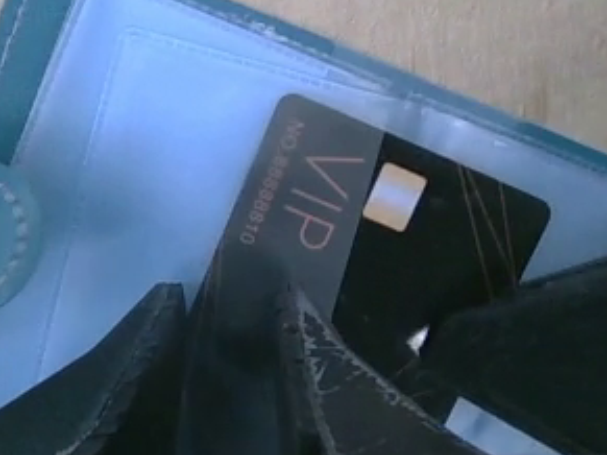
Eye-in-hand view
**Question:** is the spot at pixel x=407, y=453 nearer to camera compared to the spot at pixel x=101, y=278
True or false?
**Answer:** true

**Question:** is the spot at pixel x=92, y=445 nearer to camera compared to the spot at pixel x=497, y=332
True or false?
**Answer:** true

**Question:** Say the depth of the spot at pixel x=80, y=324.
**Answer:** 6.0 inches

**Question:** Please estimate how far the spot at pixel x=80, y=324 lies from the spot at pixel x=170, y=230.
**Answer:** 1.0 inches

